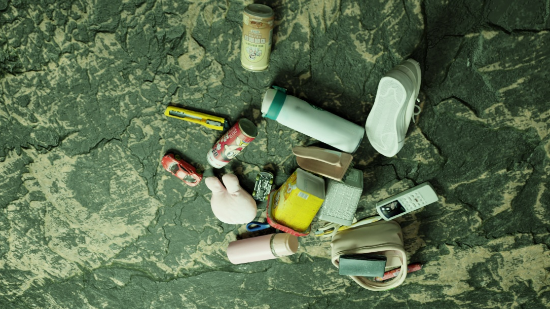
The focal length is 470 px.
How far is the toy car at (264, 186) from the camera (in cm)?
114.8
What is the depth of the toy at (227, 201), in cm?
117.7
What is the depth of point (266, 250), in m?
1.22
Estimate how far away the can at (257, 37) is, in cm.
89.9
